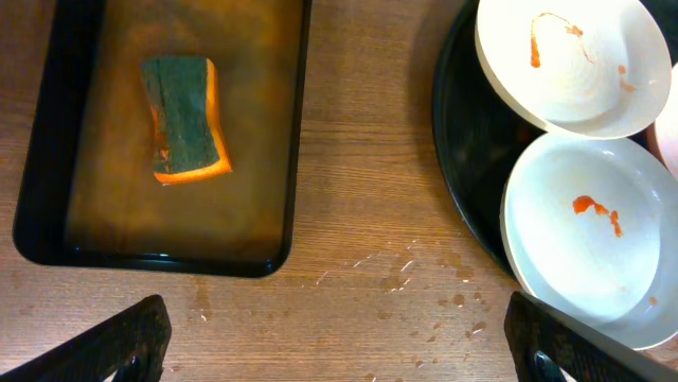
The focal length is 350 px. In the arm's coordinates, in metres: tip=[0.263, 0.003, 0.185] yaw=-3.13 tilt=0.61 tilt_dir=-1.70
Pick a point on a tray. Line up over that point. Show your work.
Tray: pixel (100, 218)
Spot straight below the gripper: (314, 265)
Error right in the image ≈ -0.172 m
Error up in the image ≈ 0.036 m
Image right, in the arm's axes = (cos(yaw), sin(yaw)) = (cos(-3.13), sin(-3.13)) = (-1.000, -0.012)
Image up, in the arm's axes = (-sin(yaw), cos(yaw)) = (0.012, -1.000)
Move = error right × image right + error up × image up = -0.172 × (-1.000, -0.012) + 0.036 × (0.012, -1.000) = (0.172, -0.034) m
New position = tip + move = (0.263, 0.003) + (0.172, -0.034) = (0.435, -0.031) m
Length of the move = √(0.172² + (-0.034)²) = 0.175 m
Already lined up (within 0.02 m)? 0.175 ≥ 0.02, so no
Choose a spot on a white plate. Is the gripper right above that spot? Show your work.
White plate: pixel (596, 274)
Spot straight below the gripper: (314, 265)
Error right in the image ≈ 0.243 m
Error up in the image ≈ -0.006 m
Image right, in the arm's axes = (cos(yaw), sin(yaw)) = (cos(-3.13), sin(-3.13)) = (-1.000, -0.012)
Image up, in the arm's axes = (-sin(yaw), cos(yaw)) = (0.012, -1.000)
Move = error right × image right + error up × image up = 0.243 × (-1.000, -0.012) + (-0.006) × (0.012, -1.000) = (-0.243, 0.003) m
New position = tip + move = (0.263, 0.003) + (-0.243, 0.003) = (0.020, 0.006) m
Length of the move = √((-0.243)² + 0.003²) = 0.243 m
Lined up (within 0.02 m)? 0.243 ≥ 0.02, so no
